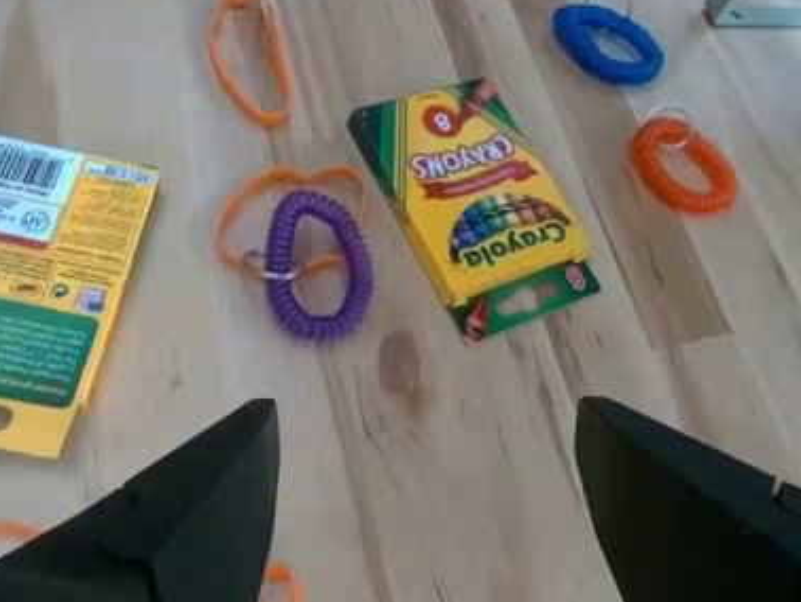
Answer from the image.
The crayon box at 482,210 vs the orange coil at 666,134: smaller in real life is the orange coil.
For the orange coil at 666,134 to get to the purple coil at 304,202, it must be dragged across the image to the left.
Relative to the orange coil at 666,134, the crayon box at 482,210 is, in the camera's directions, 0.098 m to the left, 0.044 m down and 0.048 m back.
